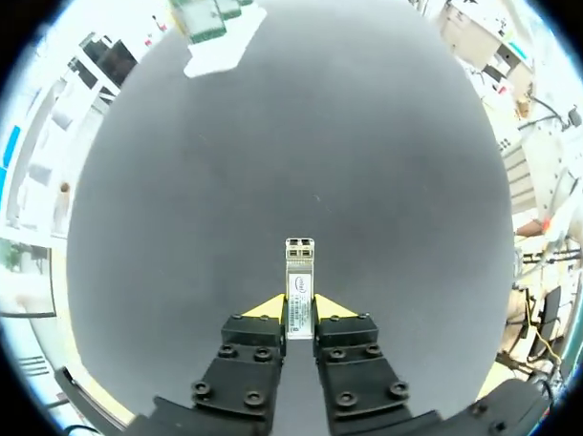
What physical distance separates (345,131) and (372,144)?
27 mm

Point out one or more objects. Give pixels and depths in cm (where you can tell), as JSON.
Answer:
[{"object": "optical module", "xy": [299, 279], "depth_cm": 10.2}, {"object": "matte black table", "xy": [299, 140], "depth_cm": 16.8}, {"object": "white holder", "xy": [223, 46]}]

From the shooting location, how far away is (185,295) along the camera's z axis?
0.148 metres

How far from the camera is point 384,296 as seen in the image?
0.448 feet

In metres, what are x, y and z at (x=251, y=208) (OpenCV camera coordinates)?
(-0.032, -0.008, 0.159)

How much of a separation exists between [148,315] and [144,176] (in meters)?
0.148

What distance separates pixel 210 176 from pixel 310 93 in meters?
0.131

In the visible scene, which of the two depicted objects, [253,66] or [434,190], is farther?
[253,66]

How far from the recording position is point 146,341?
140 mm

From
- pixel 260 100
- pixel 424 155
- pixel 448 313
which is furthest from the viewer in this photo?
pixel 260 100

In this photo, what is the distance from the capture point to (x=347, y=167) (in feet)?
0.525

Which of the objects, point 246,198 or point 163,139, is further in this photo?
point 163,139

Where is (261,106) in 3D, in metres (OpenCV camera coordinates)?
(-0.031, -0.113, 0.180)

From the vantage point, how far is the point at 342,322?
0.078 meters

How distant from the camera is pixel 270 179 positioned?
16.3 cm

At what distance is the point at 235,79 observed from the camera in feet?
0.635

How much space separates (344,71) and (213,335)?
0.998 ft

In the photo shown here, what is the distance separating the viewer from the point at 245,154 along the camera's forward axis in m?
0.170
